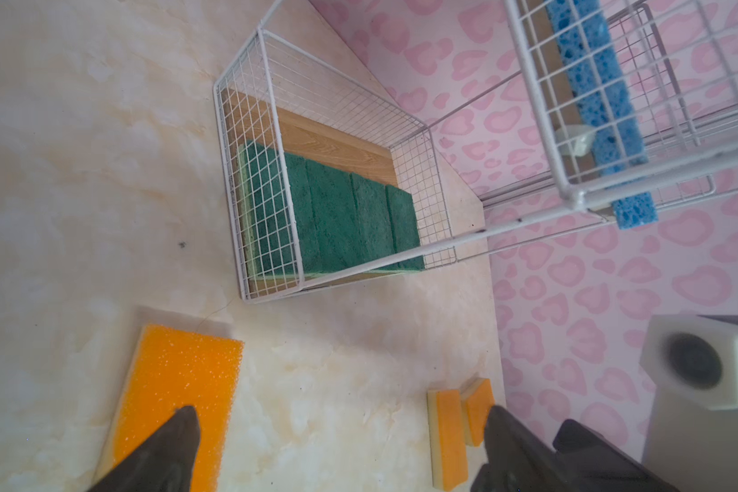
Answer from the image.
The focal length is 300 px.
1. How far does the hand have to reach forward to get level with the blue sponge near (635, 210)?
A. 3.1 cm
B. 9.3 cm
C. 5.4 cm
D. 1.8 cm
B
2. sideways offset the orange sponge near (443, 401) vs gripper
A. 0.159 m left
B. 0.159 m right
B
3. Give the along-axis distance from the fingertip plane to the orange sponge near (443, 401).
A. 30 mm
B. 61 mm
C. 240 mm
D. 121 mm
C
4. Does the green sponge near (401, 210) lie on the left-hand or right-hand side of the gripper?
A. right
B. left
A
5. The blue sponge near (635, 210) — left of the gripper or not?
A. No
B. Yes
A
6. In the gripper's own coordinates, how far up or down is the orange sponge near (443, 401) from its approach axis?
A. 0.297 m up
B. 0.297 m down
B
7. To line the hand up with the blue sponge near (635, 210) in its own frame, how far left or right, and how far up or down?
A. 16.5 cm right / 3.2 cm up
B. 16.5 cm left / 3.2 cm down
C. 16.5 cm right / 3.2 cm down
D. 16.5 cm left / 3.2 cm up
A
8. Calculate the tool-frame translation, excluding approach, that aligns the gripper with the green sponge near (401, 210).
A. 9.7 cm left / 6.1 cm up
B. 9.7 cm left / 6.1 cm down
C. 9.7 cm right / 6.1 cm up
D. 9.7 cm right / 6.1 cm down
D
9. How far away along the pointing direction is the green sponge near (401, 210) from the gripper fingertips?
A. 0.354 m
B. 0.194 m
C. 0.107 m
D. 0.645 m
A
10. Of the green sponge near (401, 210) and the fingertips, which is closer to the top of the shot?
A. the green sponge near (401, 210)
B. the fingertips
A
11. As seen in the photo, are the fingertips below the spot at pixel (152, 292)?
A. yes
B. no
A
